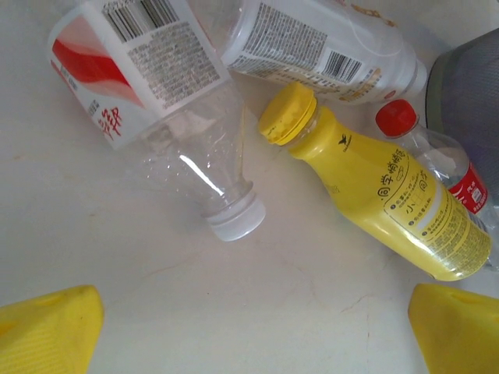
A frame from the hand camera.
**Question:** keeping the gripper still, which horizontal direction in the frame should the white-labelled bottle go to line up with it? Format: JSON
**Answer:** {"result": "left"}

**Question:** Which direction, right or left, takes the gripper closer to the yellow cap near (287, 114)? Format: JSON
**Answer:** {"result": "right"}

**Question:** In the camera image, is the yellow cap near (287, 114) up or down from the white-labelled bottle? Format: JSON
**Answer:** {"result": "down"}

